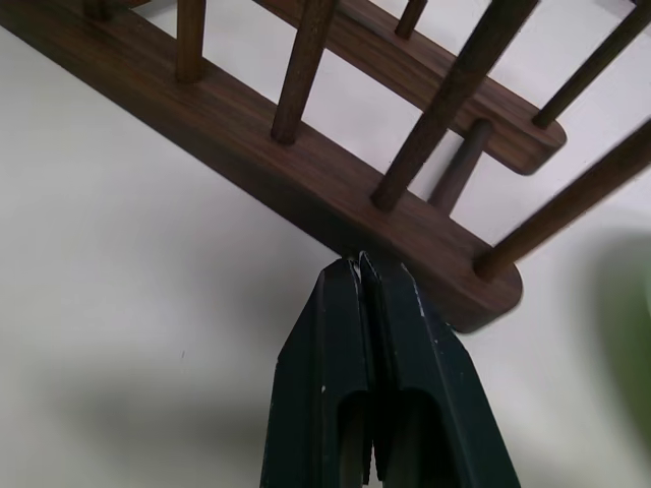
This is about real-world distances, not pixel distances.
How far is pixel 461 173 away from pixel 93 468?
6.61 inches

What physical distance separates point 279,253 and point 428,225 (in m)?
0.051

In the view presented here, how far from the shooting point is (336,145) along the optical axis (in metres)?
0.147

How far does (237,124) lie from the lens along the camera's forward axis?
0.144 m

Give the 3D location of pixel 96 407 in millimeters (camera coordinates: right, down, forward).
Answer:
(-54, 40, 95)

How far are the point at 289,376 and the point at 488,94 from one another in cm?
21.2

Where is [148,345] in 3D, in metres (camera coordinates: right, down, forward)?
(-0.046, 0.028, 0.106)

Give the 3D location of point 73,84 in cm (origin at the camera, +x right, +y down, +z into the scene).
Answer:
(-9.0, -5.8, 14.5)

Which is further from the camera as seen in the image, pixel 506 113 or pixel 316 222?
pixel 506 113

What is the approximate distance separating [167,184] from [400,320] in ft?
0.319

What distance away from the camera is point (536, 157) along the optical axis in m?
0.217

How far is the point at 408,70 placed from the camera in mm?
218

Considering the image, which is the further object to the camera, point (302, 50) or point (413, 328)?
point (302, 50)

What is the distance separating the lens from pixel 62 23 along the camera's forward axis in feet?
0.491

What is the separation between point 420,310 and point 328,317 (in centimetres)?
1.6

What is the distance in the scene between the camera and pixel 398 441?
0.061 metres

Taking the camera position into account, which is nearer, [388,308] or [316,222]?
[388,308]

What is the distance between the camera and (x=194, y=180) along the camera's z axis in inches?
5.32

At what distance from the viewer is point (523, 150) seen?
21.7cm

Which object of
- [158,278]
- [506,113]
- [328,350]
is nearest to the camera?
[328,350]

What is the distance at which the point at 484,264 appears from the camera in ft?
0.417

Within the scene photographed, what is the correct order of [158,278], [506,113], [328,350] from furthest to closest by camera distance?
1. [506,113]
2. [158,278]
3. [328,350]
